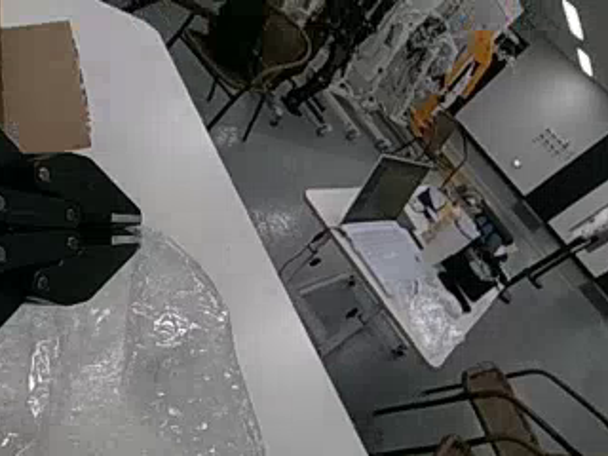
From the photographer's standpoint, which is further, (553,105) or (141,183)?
(553,105)

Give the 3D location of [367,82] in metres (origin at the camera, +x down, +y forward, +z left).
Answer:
(-1.809, 5.106, -0.793)

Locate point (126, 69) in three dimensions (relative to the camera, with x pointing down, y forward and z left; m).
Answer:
(-0.309, 0.800, 0.346)

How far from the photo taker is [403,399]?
7.109 ft

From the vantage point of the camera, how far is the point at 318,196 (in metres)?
1.240

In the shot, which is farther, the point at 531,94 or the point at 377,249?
the point at 531,94

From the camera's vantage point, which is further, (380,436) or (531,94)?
(531,94)

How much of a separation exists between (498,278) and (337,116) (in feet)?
10.185

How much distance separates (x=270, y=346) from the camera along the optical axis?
1.918ft

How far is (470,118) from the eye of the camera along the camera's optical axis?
900.6 cm

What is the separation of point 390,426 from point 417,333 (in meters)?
1.148

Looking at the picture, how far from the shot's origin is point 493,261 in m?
1.446

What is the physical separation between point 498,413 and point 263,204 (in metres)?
1.582

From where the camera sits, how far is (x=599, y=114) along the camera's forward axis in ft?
25.719

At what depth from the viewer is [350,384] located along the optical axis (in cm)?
199.3

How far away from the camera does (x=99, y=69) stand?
75.1cm

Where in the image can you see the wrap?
[173,322]

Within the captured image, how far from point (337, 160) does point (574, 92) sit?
274.48 inches
